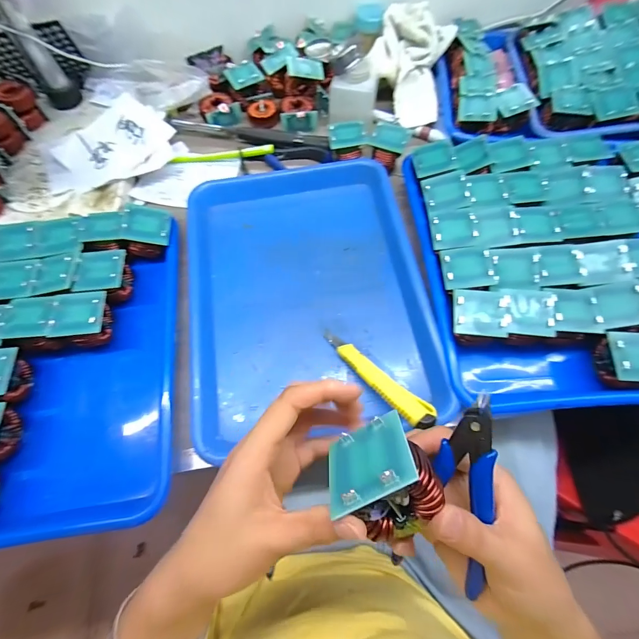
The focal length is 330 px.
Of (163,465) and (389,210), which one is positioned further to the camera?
(389,210)

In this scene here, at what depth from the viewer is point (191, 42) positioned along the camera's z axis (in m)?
0.494

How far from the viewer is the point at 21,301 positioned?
0.328m

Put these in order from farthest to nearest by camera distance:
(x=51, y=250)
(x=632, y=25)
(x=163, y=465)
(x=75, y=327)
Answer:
1. (x=632, y=25)
2. (x=51, y=250)
3. (x=75, y=327)
4. (x=163, y=465)

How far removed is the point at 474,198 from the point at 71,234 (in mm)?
443

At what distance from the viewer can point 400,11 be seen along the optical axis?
1.552ft

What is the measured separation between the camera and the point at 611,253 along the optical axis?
0.334m

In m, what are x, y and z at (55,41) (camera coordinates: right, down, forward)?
(-0.359, -0.378, 0.447)

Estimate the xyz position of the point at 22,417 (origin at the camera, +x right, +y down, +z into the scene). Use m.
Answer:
(-0.291, 0.096, 0.322)

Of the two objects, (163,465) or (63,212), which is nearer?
(163,465)

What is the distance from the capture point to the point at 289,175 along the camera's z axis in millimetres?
431

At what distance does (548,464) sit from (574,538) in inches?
14.41

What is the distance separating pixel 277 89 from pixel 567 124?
415mm

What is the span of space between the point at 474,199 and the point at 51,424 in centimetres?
50.2

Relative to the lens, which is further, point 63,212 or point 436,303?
point 63,212

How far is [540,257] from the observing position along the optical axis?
12.88 inches

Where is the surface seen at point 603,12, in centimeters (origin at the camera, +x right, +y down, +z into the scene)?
(43.2, -46.8, 50.0)

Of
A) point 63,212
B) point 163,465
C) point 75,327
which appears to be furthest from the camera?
point 63,212

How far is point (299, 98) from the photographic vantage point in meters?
0.480

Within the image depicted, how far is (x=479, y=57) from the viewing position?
48.1 cm

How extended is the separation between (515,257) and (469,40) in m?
0.393

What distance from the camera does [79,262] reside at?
345 mm

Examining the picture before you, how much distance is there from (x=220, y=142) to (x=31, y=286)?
31.2 centimetres
